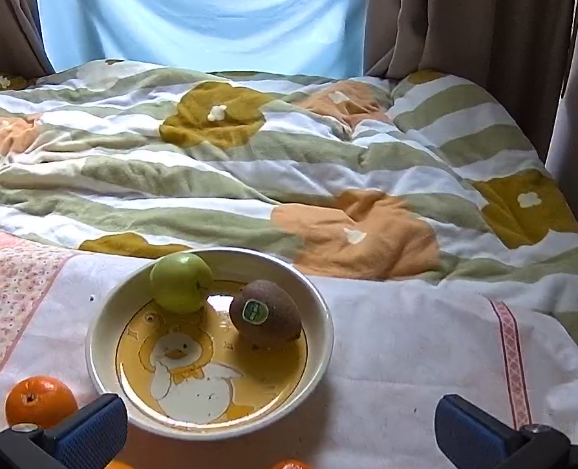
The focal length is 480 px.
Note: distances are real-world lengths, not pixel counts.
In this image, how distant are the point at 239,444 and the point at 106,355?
133 mm

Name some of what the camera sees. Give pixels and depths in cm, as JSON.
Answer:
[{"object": "brown kiwi", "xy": [266, 312], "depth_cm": 37.5}, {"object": "cream bowl", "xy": [322, 340], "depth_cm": 37.3}, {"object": "green apple", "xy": [180, 282], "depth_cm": 39.7}]

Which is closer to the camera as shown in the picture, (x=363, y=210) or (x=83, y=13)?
(x=363, y=210)

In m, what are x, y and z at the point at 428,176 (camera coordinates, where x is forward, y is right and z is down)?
(0.886, 0.263, -0.113)

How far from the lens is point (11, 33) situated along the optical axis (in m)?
1.369

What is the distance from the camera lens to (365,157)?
0.938 metres

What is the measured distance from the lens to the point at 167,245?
30.65 inches

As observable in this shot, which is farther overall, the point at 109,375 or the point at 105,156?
the point at 105,156

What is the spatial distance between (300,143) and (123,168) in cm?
35.9

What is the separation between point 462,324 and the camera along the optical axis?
424 mm

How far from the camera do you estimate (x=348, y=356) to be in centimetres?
39.7

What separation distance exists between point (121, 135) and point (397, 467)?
0.957 m

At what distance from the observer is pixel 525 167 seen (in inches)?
37.28

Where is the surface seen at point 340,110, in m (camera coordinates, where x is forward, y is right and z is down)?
(1.149, 0.125, -0.303)

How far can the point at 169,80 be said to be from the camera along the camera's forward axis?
1.198 m

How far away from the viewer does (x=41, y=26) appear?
1.512m

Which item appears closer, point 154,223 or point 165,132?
point 154,223

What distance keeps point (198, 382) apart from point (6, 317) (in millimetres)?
222
